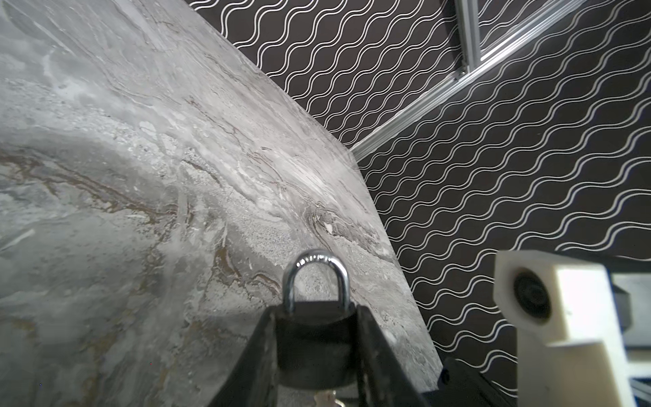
<question>distance from camera to the spot at pixel (334, 22)?</question>
<answer>466 mm</answer>
<question>Camera-to-dark padlock located at (314, 348) range?</question>
<answer>81 mm</answer>
<question>In terms of depth, which comes first from the camera: the spot at pixel (297, 174) or the spot at pixel (114, 110)?</question>
<answer>The spot at pixel (114, 110)</answer>
<question>Depth reading at the spot at pixel (373, 116)?</question>
<answer>697 mm</answer>
